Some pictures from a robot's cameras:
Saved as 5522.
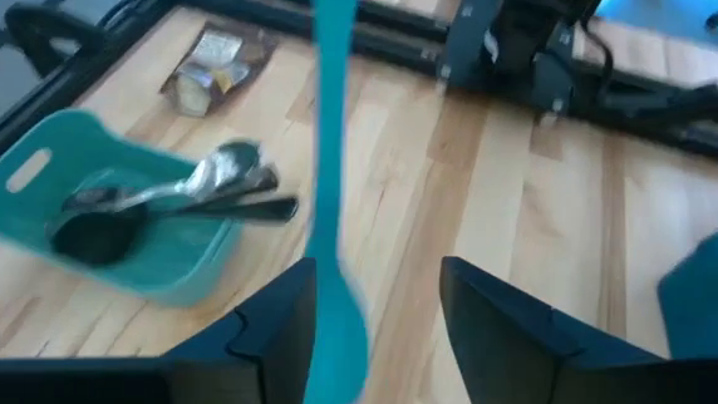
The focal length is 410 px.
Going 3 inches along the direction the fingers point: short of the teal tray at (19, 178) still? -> Yes
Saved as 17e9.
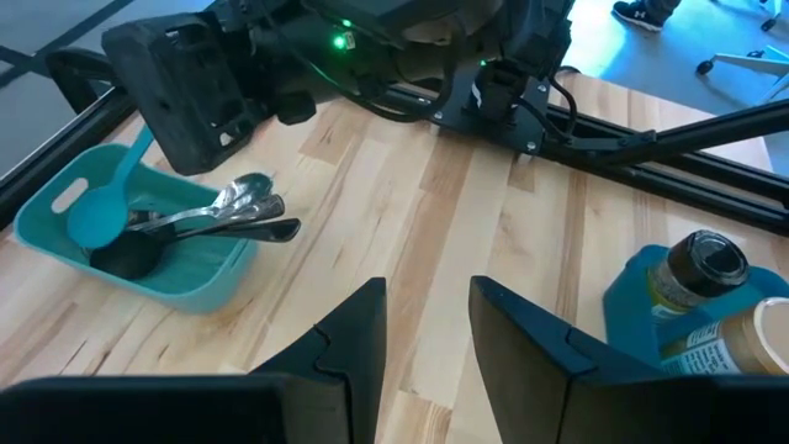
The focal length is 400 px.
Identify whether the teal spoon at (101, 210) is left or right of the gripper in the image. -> Left
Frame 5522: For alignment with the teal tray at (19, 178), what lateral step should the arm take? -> Left: 9.3 inches
